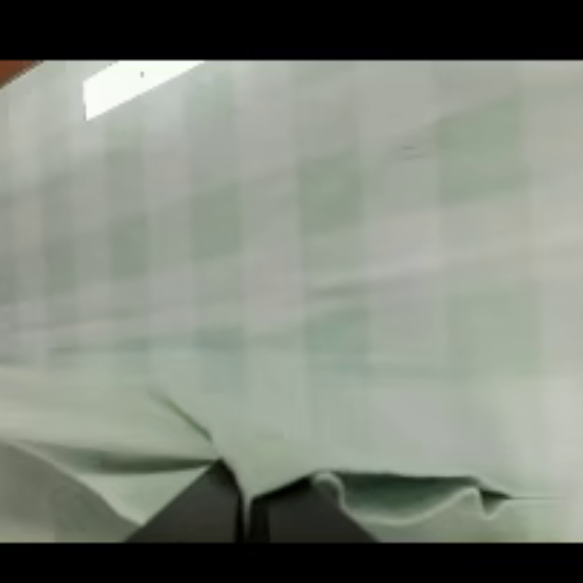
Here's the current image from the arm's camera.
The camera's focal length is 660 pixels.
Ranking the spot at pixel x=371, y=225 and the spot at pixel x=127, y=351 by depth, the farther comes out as the spot at pixel x=127, y=351.
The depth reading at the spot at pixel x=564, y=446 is 28.3 centimeters.
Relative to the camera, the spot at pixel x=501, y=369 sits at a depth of 30.0 centimeters.
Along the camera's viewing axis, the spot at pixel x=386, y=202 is 33.9 centimeters out.
